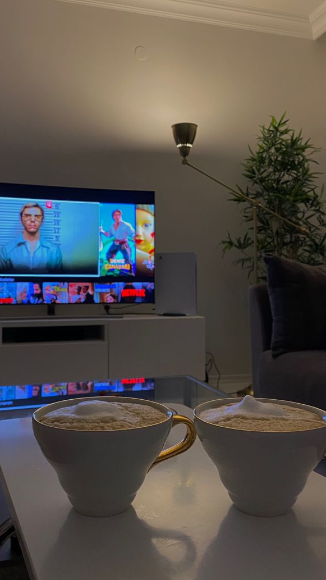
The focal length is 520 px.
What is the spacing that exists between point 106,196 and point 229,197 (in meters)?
1.01

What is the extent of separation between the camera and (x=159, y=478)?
675 millimetres

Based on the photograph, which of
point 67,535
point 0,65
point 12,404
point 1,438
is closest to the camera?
point 67,535

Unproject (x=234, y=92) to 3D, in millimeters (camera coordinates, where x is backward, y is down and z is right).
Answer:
(-3803, -1458, 530)

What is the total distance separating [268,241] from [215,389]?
2.22 metres

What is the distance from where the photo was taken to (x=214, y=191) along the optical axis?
374 centimetres

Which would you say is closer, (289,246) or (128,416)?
(128,416)

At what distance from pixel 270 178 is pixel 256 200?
9.5 inches

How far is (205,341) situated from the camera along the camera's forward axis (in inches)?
144

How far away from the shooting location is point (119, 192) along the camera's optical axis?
3241 mm

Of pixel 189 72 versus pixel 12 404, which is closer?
pixel 12 404

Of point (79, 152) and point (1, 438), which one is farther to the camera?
point (79, 152)

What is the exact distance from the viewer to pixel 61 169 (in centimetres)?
341

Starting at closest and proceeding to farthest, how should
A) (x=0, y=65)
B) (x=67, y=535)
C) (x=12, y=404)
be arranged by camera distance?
(x=67, y=535)
(x=12, y=404)
(x=0, y=65)

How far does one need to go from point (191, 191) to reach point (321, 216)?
3.43ft

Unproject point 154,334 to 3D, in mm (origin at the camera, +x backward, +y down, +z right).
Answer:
(-3140, 267, -51)

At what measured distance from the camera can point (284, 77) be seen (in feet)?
12.9

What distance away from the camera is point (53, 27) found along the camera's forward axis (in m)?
3.37

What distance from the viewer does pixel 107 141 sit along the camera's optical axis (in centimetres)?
352

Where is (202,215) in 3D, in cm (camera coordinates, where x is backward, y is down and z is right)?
(-371, -54, 29)

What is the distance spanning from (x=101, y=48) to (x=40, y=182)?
1.02m

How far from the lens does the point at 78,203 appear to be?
316 centimetres

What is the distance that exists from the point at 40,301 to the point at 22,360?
1.32ft
